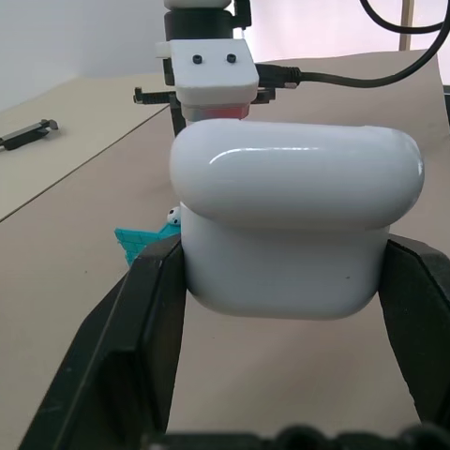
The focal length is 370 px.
> white case visible? (Y/N)
Y
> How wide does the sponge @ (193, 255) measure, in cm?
not in the image
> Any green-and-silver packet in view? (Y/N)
N
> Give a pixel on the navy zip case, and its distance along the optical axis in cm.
not in view
